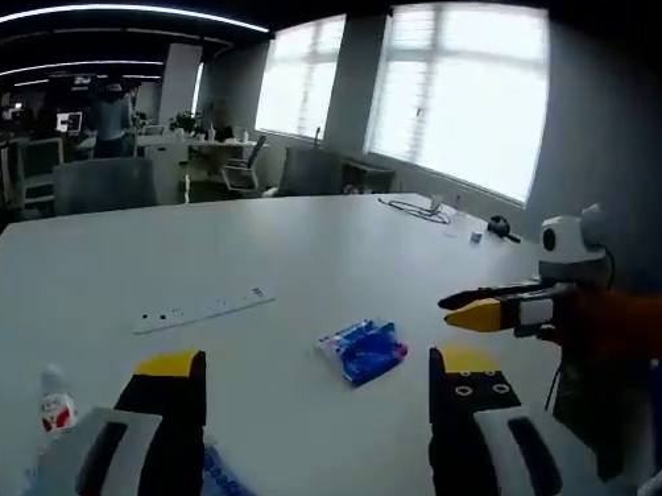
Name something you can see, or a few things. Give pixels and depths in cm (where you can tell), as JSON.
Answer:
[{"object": "long white power strip", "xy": [202, 308], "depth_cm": 45.7}, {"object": "smooth white table", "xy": [284, 260], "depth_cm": 68.9}, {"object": "red label", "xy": [54, 400]}, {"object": "crinkled blue plastic packet", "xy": [360, 348], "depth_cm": 42.8}]

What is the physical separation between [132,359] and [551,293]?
0.515m

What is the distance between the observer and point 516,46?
1483 millimetres

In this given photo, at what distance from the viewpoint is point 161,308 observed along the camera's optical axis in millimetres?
422

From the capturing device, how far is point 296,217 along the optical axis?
3.311 feet

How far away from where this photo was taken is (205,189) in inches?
148.58

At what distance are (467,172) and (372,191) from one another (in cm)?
88.0

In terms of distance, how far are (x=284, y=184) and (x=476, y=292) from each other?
211.0 cm

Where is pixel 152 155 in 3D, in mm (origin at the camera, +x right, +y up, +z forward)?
(-1878, 957, 2365)

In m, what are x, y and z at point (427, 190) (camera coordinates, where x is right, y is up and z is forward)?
(0.896, 0.516, 2.409)

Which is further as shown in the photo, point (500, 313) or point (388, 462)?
point (388, 462)

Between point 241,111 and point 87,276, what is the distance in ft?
16.375

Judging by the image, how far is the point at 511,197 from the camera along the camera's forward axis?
6.245 ft

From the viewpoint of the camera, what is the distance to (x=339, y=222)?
1.039 metres

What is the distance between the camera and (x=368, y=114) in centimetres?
269.0

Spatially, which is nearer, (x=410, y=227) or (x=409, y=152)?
(x=410, y=227)

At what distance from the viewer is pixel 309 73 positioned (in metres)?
3.258
